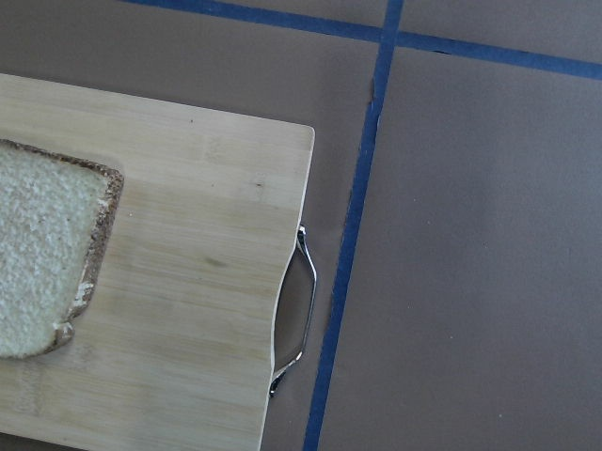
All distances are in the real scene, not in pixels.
dist the point at x=244, y=320 to the point at x=303, y=318 - 4.1 centimetres
the metal handle distance to camera - 30.0 centimetres
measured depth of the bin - no bin in this image
depth reading for the point at x=63, y=350 - 29.6 centimetres
